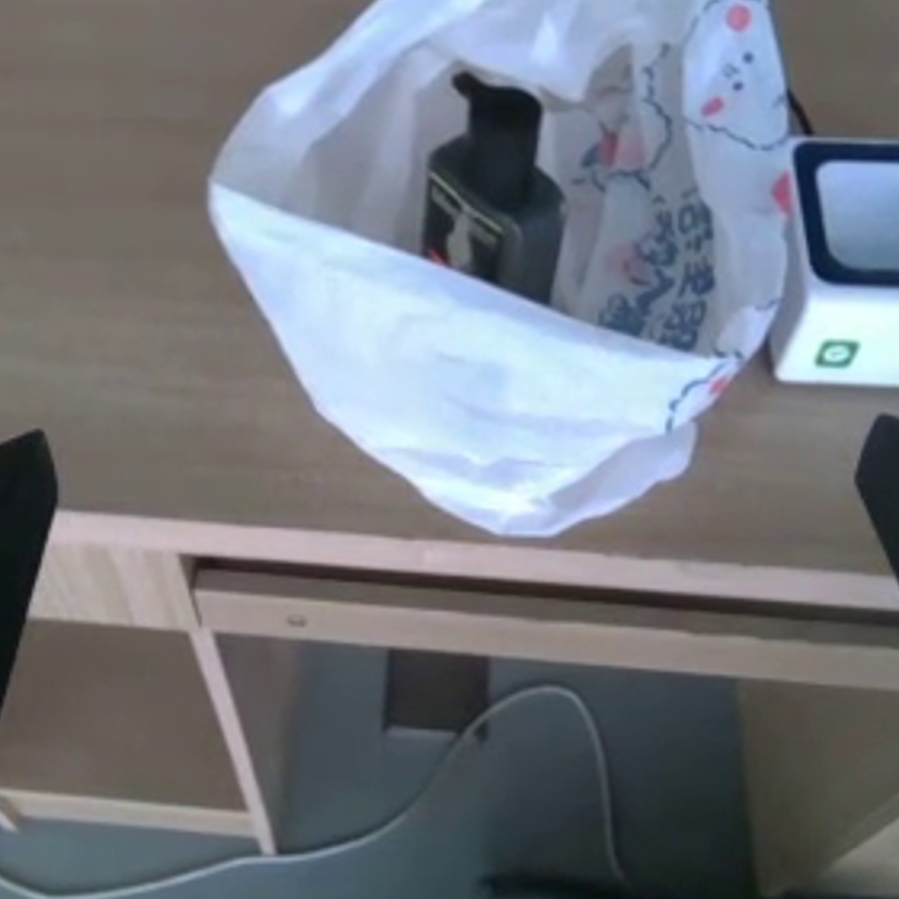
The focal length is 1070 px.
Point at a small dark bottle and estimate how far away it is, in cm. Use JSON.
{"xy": [494, 196], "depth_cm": 45.7}
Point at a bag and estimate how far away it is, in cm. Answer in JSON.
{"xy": [523, 404], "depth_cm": 43.4}
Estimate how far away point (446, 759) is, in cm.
115.0
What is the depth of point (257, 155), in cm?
49.8
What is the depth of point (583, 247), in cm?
57.3
